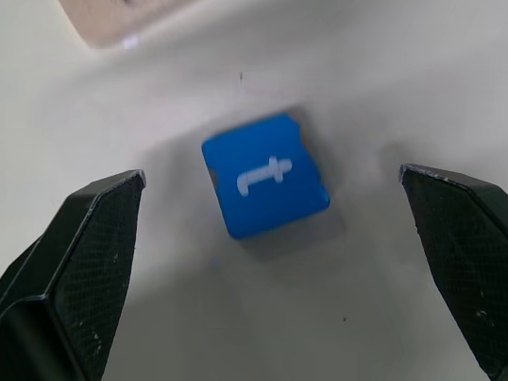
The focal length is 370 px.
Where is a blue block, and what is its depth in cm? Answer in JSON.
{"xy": [262, 169], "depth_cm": 10.9}
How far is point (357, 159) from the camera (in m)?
0.127
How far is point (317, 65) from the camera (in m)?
0.135
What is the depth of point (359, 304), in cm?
10.9
